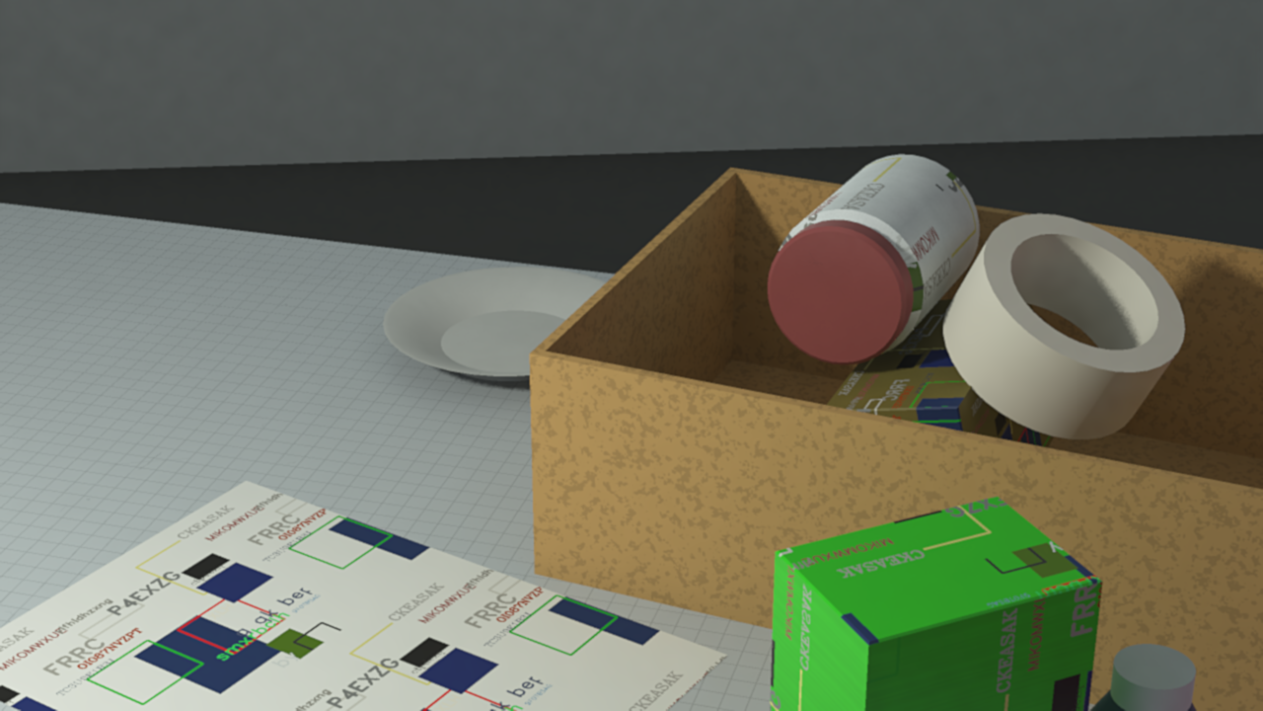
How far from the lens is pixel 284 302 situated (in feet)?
4.45

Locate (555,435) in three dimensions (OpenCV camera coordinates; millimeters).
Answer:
(-36, 38, 1032)

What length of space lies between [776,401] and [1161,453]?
299mm

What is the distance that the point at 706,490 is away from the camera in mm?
1010

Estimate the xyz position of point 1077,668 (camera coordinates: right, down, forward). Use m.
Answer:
(0.158, 0.111, 0.777)

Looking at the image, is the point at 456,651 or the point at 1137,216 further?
the point at 1137,216

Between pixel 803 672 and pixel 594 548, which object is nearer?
pixel 803 672

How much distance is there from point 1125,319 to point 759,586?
22.6cm

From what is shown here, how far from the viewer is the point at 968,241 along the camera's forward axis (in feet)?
3.70

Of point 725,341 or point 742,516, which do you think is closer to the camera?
point 742,516

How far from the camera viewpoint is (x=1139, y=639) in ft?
3.12

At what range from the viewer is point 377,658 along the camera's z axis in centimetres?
100.5

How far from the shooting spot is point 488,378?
1.26 metres

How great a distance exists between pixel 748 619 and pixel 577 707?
10.4 centimetres

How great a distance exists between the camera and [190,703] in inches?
38.32

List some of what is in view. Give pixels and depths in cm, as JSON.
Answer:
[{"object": "jar", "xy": [872, 260], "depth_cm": 104.2}]

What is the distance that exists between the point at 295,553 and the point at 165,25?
2.49 m

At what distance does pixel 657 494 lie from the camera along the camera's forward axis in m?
1.02
